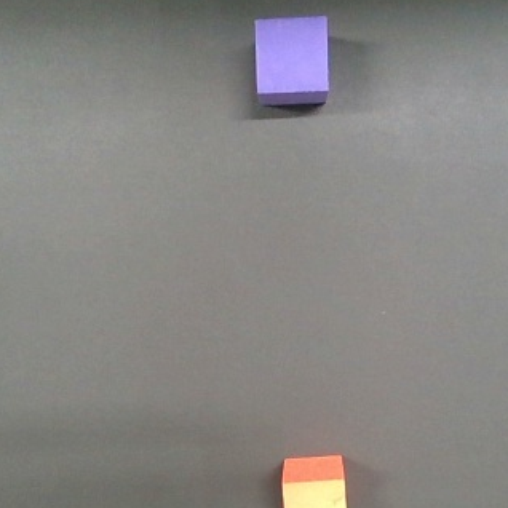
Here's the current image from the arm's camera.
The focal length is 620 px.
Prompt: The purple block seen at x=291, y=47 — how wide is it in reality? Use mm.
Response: roughly 61 mm

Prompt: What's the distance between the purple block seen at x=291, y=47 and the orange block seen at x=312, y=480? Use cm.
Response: Roughly 39.5 cm.

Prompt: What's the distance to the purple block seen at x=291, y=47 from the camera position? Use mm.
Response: It's 522 mm away.

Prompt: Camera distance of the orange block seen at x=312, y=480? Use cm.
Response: 60.5 cm, roughly.

